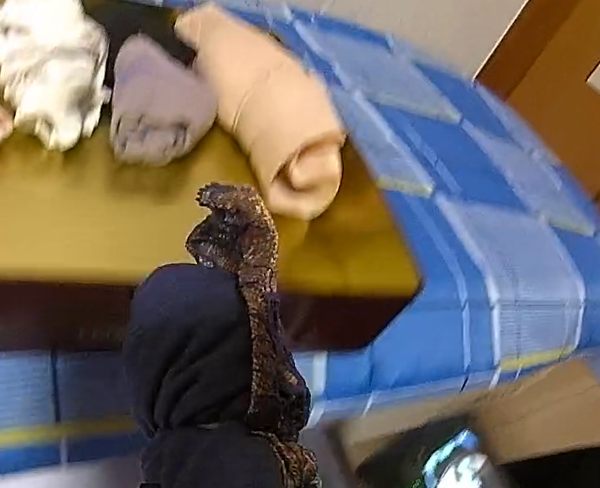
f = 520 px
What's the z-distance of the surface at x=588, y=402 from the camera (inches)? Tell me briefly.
Depth: 44.9 inches.
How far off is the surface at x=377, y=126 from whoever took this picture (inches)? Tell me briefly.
Maybe 18.9 inches.
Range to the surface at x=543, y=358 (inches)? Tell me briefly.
About 16.6 inches.
